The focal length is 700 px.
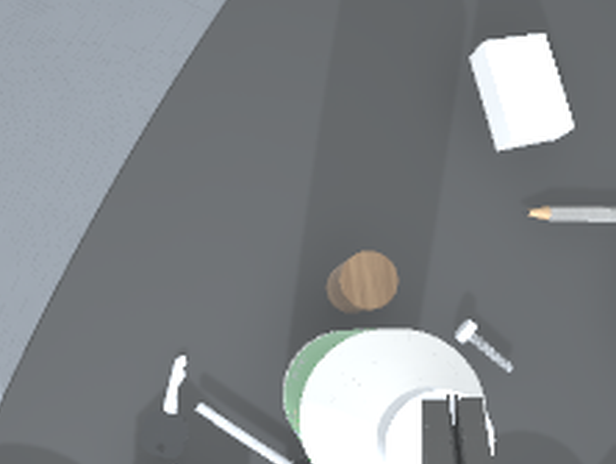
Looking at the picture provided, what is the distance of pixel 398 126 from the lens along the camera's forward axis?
0.369 m

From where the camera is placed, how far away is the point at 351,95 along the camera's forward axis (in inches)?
14.53

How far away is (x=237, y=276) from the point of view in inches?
13.78

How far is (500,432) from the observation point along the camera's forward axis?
1.150ft

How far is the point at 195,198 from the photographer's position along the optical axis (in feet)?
1.160

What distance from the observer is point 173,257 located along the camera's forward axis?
1.143 feet

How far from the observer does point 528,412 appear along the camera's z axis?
35.3 centimetres

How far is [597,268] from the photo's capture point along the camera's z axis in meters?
0.369
